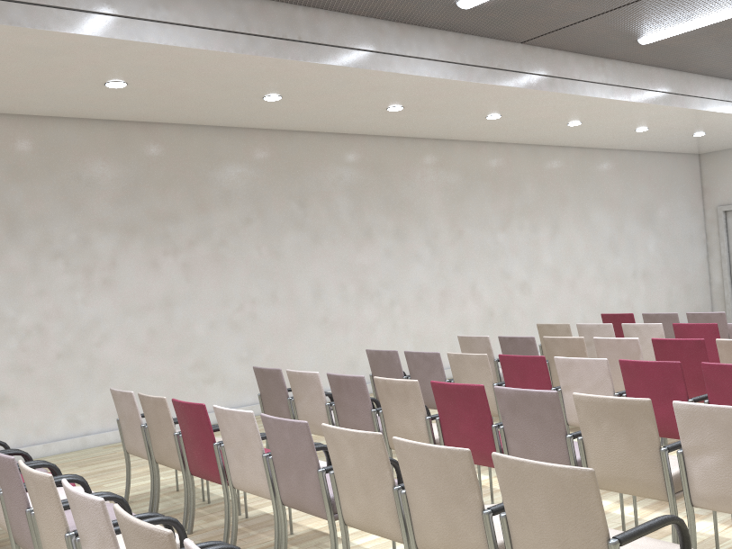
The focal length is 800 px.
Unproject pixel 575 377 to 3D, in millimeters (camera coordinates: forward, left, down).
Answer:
(5664, -1477, 726)

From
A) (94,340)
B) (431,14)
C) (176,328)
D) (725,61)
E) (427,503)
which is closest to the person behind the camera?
(427,503)

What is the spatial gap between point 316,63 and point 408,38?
1.18 meters

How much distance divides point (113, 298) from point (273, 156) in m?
2.72

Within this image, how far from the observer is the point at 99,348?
8521 millimetres

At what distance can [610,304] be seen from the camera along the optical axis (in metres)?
14.2

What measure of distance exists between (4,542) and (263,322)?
15.8 ft

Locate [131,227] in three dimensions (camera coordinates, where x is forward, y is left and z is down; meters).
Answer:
(8.81, 2.61, -0.52)

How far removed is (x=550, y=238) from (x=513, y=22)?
5.83 meters

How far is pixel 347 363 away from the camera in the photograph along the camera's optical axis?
1057 centimetres

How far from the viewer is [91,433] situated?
8.42m

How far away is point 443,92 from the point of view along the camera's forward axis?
8.68 meters

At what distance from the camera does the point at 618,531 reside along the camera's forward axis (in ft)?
10.6

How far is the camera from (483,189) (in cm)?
1235

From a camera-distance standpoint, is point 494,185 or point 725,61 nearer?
point 725,61

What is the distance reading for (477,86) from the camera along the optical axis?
8.55 m

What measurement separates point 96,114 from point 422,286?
5.14m

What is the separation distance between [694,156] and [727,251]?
2027mm

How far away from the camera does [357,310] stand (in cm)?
1072

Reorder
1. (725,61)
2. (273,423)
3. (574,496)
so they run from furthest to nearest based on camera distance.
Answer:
(725,61) > (273,423) > (574,496)

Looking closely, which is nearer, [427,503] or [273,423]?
[427,503]

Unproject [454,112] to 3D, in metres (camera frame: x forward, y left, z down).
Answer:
(9.83, -1.08, -2.00)

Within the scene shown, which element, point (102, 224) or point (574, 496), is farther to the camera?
point (102, 224)
